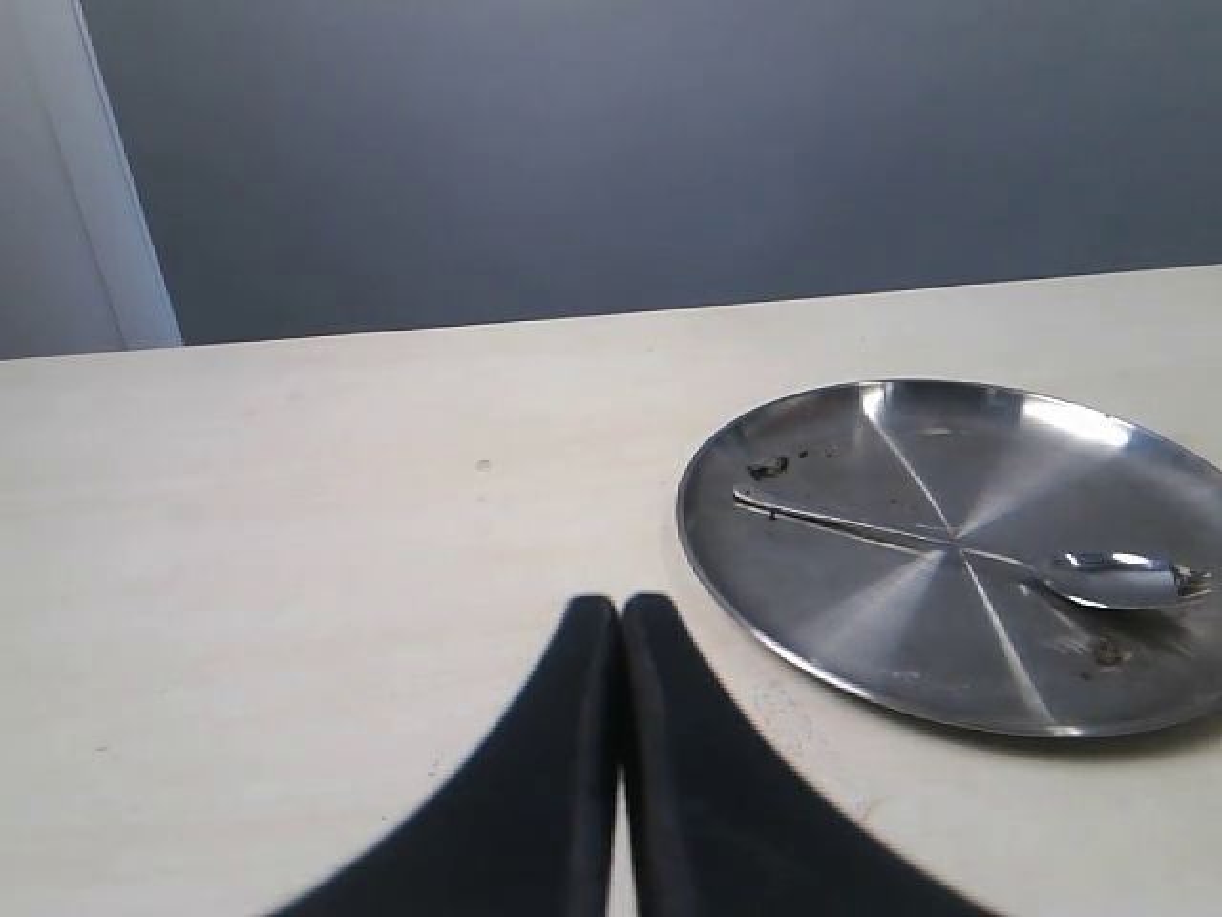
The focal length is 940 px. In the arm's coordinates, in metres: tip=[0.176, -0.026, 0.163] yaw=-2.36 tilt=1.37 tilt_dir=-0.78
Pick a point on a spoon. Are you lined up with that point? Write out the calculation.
Spoon: at (955, 545)
Going straight down, the gripper lands: below the picture
Offset right in the picture ≈ 0.156 m
Offset up in the picture ≈ 0.255 m
Picture right, in the arm's axes = (cos(yaw), sin(yaw)) = (cos(-2.36), sin(-2.36)) = (-0.710, -0.704)
Picture up, in the arm's axes = (-sin(yaw), cos(yaw)) = (0.704, -0.710)
Move = offset right · picture right + offset up · picture up = 0.156 · (-0.710, -0.704) + 0.255 · (0.704, -0.710) = (0.069, -0.291) m
Goal = tip + move = (0.176, -0.026) + (0.069, -0.291) = (0.245, -0.317) m
Length of the move = √(0.069² + (-0.291)²) = 0.299 m
Lined up (within 0.02 m)? 0.299 ≥ 0.02, so no
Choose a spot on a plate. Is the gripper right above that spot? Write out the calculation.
Plate: at (898, 633)
Going straight down, the gripper lands: below the picture
Offset right in the picture ≈ 0.115 m
Offset up in the picture ≈ 0.200 m
Picture right, in the arm's axes = (cos(yaw), sin(yaw)) = (cos(-2.36), sin(-2.36)) = (-0.710, -0.704)
Picture up, in the arm's axes = (-sin(yaw), cos(yaw)) = (0.704, -0.710)
Move = offset right · picture right + offset up · picture up = 0.115 · (-0.710, -0.704) + 0.200 · (0.704, -0.710) = (0.059, -0.223) m
Goal = tip + move = (0.176, -0.026) + (0.059, -0.223) = (0.235, -0.249) m
Length of the move = √(0.059² + (-0.223)²) = 0.231 m
Lined up (within 0.02 m)? 0.231 ≥ 0.02, so no
